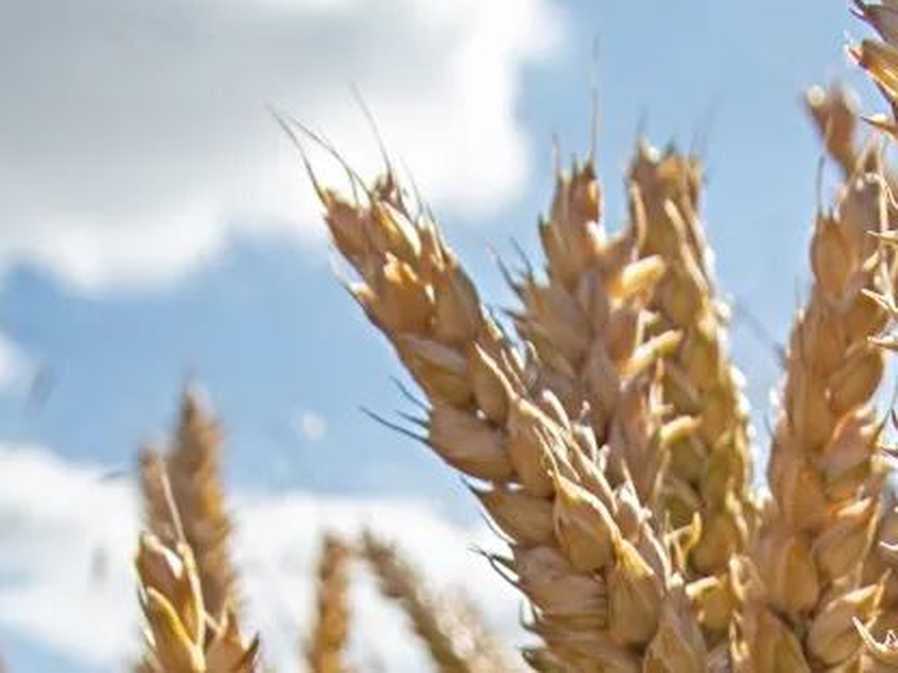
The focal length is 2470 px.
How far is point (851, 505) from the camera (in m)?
0.296
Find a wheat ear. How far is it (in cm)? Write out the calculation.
Location: (698, 387)
Opposite edges: (668, 149), (728, 641)
Span in the image = sqrt((728 - 668)**2 + (641 - 149)**2) = 496 px
Actual span ~ 7.0 cm
Distance = focal length * actual span / span in the image = 2470 * 7.0 / 496 = 34.9 cm
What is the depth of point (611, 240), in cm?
31.7
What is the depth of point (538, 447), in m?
0.282
